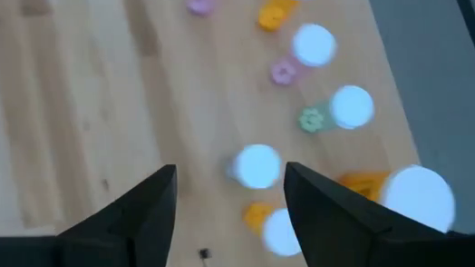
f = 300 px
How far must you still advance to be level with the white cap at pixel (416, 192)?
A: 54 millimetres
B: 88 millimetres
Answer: A
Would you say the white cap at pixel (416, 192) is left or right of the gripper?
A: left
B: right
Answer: B
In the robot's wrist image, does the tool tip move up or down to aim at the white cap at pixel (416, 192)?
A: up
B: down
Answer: B
